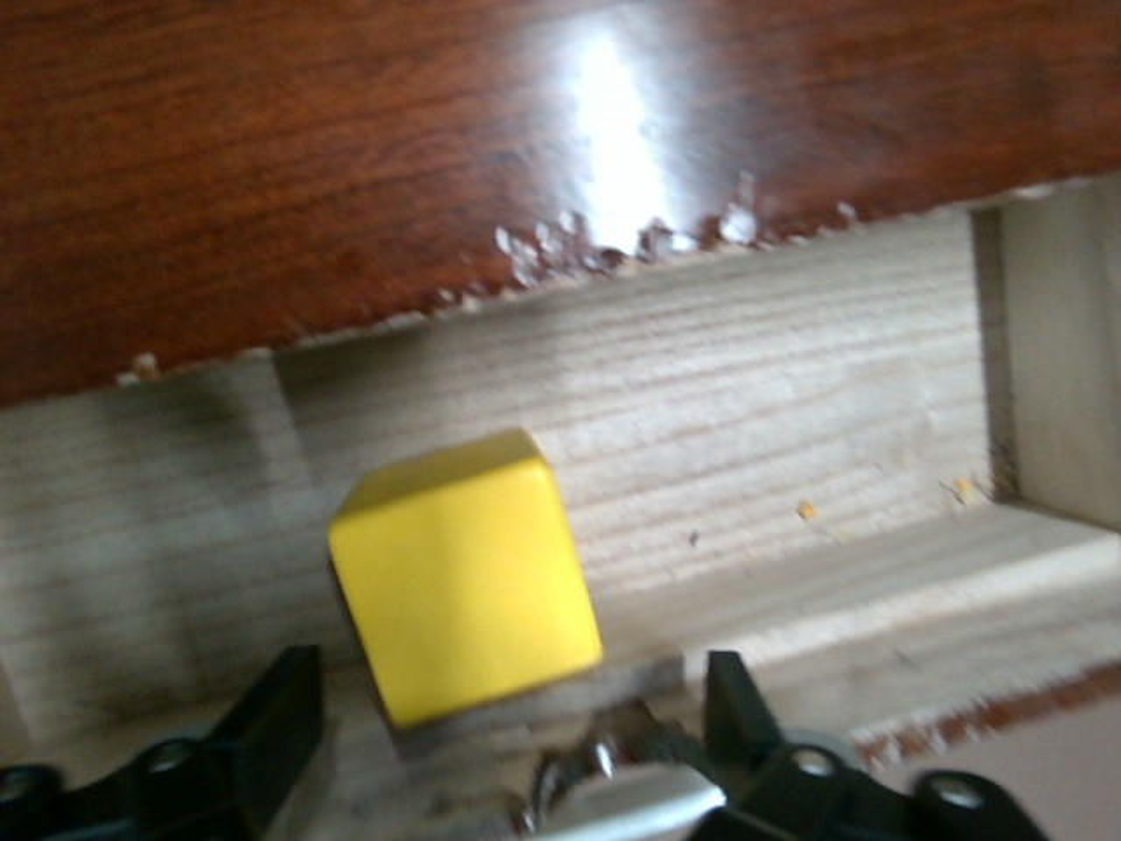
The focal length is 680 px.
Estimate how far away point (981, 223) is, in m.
0.206
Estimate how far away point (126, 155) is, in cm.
9.0
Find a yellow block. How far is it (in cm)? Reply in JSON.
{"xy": [452, 551], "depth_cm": 13.5}
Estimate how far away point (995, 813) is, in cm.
9.3
